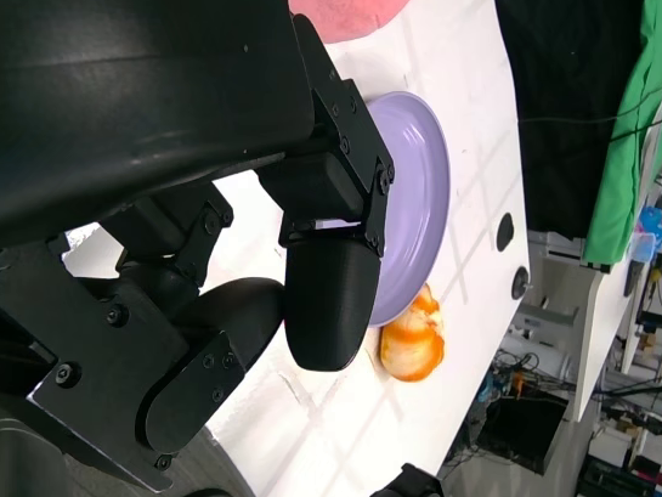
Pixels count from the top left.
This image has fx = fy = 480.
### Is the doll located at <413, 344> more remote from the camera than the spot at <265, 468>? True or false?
true

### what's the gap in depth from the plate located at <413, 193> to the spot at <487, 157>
14.7 centimeters

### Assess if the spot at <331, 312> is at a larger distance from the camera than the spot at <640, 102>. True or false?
false

